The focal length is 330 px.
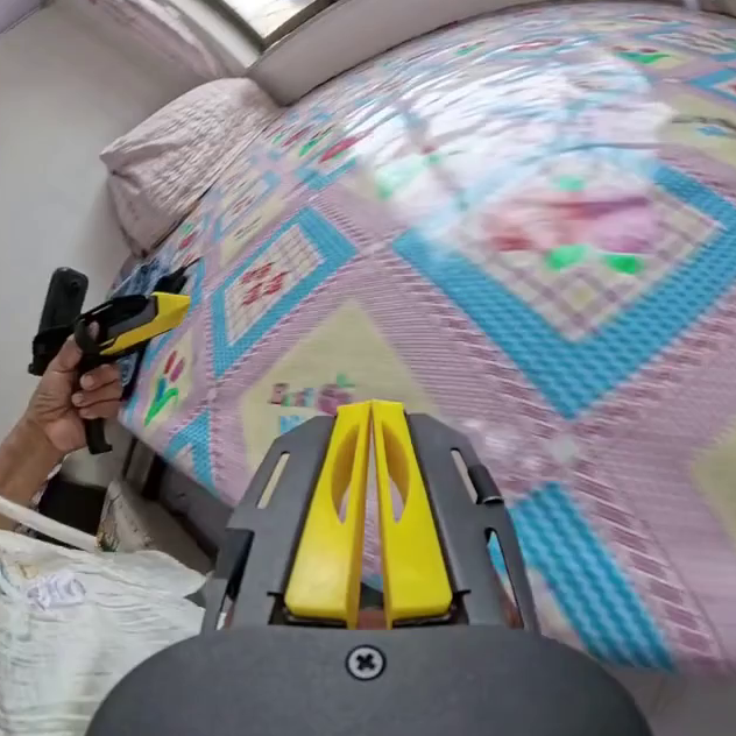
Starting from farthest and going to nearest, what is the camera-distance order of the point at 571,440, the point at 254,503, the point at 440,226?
the point at 440,226 > the point at 571,440 > the point at 254,503

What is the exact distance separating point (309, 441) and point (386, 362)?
0.161 m

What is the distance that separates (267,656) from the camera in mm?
39

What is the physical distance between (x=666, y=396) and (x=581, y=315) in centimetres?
7.2

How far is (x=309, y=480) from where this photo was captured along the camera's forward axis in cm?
8.3

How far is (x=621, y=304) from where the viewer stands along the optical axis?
0.541 feet

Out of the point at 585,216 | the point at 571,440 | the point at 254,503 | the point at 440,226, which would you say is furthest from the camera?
the point at 440,226

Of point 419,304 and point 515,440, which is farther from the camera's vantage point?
point 419,304

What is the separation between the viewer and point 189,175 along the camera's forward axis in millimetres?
1348

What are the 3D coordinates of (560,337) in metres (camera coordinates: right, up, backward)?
(0.116, 0.022, -0.179)

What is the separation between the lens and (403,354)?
245 mm

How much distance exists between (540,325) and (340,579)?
0.189m

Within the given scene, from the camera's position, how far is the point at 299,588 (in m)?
0.057

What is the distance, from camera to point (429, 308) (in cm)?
25.2

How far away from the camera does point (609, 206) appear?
200 millimetres

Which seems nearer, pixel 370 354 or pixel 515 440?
pixel 515 440

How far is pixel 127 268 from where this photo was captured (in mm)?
1626

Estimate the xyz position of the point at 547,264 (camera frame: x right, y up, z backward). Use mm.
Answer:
(126, 76, -209)

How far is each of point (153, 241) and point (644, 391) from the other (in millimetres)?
2004

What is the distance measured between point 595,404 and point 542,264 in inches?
4.37

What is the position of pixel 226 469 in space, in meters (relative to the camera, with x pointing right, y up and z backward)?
(-0.146, -0.100, -0.308)

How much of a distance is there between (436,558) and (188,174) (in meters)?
1.860
